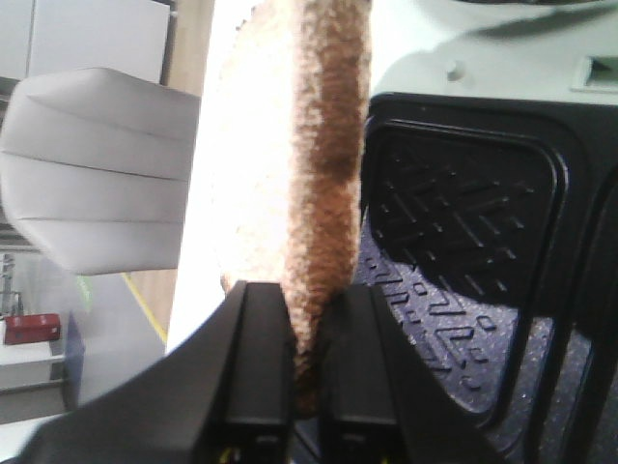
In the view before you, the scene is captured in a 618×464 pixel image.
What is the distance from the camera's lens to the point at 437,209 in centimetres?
19.7

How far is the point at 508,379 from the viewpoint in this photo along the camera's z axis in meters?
0.168

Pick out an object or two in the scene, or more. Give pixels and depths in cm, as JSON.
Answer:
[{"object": "ribbed grill plate", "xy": [454, 213], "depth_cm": 19.0}, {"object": "slice", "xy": [323, 125], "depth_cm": 9.5}]

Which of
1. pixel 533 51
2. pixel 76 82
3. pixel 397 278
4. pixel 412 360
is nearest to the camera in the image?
pixel 412 360

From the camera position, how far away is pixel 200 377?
74 millimetres

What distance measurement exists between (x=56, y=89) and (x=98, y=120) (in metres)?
0.105

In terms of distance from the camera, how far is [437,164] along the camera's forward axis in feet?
0.649

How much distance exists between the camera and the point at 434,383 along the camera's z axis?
0.080m

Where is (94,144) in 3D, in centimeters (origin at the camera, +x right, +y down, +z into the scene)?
(-52.3, -16.0, 115.7)

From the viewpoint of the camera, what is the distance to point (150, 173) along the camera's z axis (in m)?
1.250

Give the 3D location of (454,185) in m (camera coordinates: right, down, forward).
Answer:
(0.058, -0.010, 0.191)

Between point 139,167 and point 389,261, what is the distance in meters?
1.128

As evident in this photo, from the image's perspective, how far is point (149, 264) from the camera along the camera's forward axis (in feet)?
3.953

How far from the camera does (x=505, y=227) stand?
0.172 metres

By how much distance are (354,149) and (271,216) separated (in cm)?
2.8

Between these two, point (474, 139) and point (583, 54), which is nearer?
point (583, 54)

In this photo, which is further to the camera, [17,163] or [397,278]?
[17,163]
